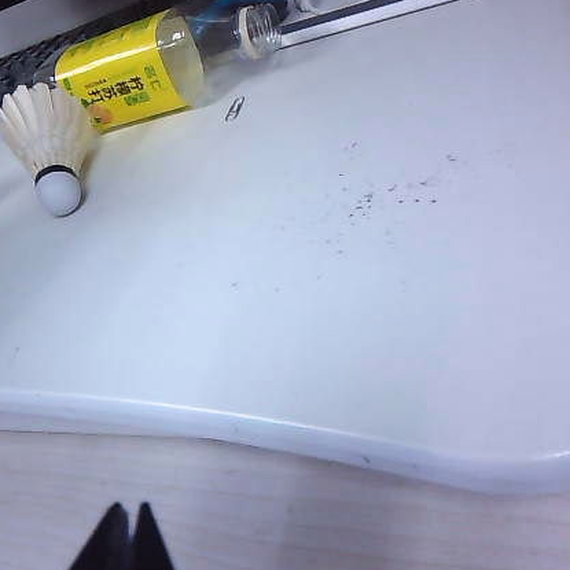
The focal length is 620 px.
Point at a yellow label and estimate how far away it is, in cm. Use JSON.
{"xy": [117, 72], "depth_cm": 41.9}
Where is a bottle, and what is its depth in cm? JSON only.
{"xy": [144, 70], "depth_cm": 41.0}
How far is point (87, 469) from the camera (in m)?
0.30
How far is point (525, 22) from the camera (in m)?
0.33
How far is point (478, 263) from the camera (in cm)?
21.8
